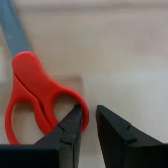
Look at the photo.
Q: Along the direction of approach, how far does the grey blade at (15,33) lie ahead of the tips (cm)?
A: 1.2 centimetres.
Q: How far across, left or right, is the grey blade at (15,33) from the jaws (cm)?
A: Left 5.1 centimetres.
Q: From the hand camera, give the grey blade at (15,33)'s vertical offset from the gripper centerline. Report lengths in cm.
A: Up 5.3 centimetres.
